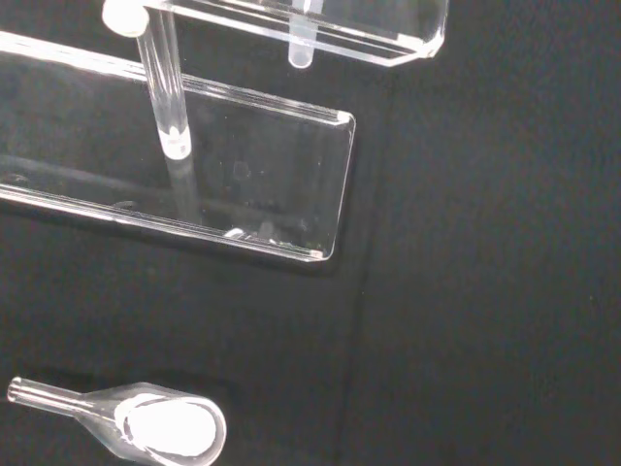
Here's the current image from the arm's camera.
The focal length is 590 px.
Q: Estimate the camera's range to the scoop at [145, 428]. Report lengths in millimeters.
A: Roughly 285 mm.
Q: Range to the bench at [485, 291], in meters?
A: 0.345 m, roughly.
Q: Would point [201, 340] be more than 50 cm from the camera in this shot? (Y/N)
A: N
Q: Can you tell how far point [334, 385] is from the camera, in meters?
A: I'd estimate 0.315 m.
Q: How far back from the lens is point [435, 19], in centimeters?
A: Maybe 16.7 cm.
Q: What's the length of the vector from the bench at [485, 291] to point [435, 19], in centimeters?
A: Looks like 21.2 cm.
